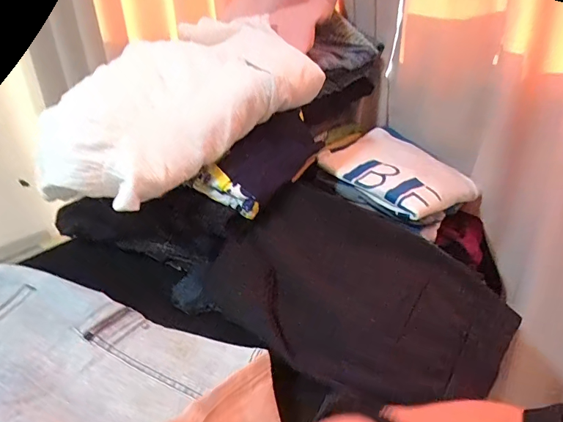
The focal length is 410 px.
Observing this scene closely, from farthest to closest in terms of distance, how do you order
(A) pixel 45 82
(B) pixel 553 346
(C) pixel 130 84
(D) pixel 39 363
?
(A) pixel 45 82
(B) pixel 553 346
(C) pixel 130 84
(D) pixel 39 363

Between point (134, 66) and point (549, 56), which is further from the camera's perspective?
point (549, 56)

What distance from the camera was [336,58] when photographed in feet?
2.494

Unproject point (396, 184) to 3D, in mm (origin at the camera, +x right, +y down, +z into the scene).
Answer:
(191, -43, 682)

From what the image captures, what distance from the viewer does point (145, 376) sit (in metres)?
0.464

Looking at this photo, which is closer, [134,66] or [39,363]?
[39,363]

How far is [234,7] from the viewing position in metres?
0.828

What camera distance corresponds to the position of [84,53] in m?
1.199

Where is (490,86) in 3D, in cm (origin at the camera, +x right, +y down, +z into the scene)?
(41.8, -25.0, 82.0)

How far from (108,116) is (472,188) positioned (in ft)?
2.043

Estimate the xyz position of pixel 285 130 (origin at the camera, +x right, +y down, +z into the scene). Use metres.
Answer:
(0.007, -0.137, 0.698)

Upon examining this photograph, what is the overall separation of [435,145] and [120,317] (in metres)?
0.812

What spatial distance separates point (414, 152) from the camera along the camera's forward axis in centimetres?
79.0

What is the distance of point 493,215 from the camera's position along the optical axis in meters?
0.931

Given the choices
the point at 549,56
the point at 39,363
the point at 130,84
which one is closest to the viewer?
the point at 39,363

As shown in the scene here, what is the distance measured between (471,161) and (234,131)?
760 mm

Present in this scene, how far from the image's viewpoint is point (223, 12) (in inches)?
33.84

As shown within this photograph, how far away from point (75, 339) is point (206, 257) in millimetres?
195

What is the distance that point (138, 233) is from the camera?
638mm

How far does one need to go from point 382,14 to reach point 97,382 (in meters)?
0.663

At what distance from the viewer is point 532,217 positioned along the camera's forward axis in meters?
0.914

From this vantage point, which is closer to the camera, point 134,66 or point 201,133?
point 201,133

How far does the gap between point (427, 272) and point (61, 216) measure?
1.959 ft
